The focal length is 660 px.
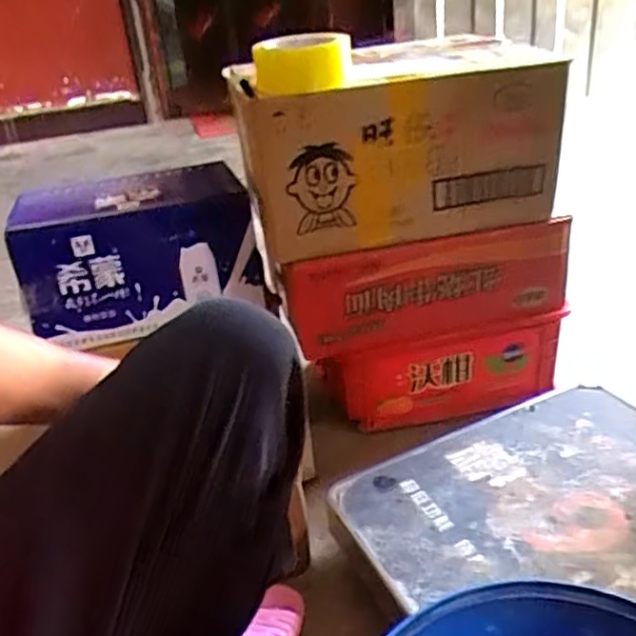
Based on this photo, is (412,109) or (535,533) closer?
(535,533)

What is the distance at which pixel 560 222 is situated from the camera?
884 mm

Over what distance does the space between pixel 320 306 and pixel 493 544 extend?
0.36 meters

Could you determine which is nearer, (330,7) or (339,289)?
(339,289)

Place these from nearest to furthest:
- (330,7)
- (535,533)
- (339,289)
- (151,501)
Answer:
(151,501) → (535,533) → (339,289) → (330,7)

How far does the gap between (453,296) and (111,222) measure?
0.46 meters

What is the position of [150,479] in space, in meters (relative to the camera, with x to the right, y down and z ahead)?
(-0.110, 0.106, 0.436)

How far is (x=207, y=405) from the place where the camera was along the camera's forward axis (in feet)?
1.42

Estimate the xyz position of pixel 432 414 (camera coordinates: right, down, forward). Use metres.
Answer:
(0.172, 0.145, 0.991)

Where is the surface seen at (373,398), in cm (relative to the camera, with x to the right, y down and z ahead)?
(8.0, 11.6, 95.6)

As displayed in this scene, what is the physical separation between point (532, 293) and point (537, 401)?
5.78 inches

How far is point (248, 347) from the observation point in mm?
425

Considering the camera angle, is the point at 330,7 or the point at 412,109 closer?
the point at 412,109

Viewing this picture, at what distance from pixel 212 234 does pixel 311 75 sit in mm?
328

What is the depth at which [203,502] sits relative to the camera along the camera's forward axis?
432 millimetres

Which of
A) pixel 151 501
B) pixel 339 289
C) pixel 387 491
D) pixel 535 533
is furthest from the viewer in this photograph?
pixel 339 289

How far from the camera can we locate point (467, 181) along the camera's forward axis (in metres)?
0.82

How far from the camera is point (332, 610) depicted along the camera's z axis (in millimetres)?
721

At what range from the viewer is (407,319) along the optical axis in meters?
0.89

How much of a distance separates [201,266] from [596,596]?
61.4cm

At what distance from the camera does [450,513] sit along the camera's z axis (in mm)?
714

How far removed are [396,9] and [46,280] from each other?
2036mm

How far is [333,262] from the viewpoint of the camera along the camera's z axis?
0.83 meters
